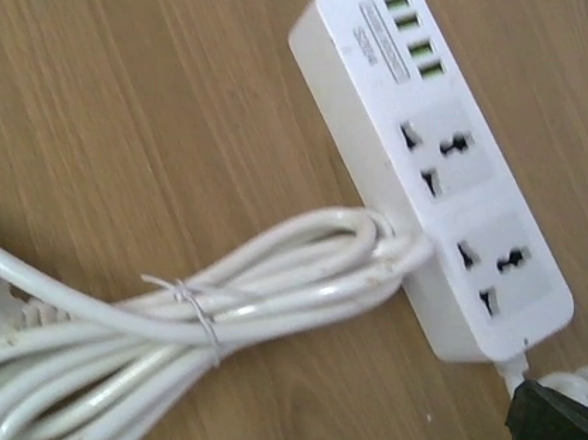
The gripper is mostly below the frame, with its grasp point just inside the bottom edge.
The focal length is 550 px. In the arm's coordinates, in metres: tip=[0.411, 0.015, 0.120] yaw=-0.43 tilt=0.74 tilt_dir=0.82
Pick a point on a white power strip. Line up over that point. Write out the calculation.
White power strip: pixel (419, 150)
Where the gripper would land: (171, 396)
Gap right in the image ~ 0.088 m
Gap up in the image ~ 0.089 m
Image right, in the arm's axes = (cos(yaw), sin(yaw)) = (cos(-0.43), sin(-0.43)) = (0.909, -0.417)
Image up, in the arm's axes = (-sin(yaw), cos(yaw)) = (0.417, 0.909)
Move = gap right * image right + gap up * image up = 0.088 * (0.909, -0.417) + 0.089 * (0.417, 0.909) = (0.117, 0.044) m
Target = tip + move = (0.411, 0.015) + (0.117, 0.044) = (0.528, 0.059) m
Distance to move = sqrt(0.117**2 + 0.044**2) = 0.125 m
Lined up before moving (within 0.02 m)? 0.125 >= 0.02, so no
